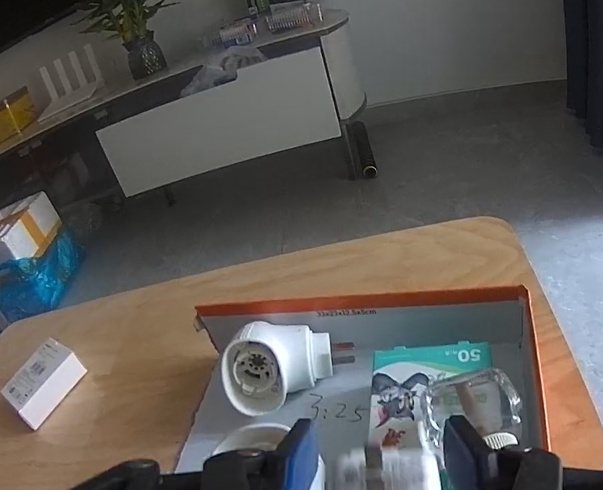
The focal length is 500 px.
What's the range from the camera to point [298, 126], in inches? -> 46.5
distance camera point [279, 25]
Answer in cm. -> 125.7
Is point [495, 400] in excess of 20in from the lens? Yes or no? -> No
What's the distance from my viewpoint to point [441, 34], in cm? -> 144.5
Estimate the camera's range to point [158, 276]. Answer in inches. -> 49.8
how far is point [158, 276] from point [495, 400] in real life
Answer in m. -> 1.157
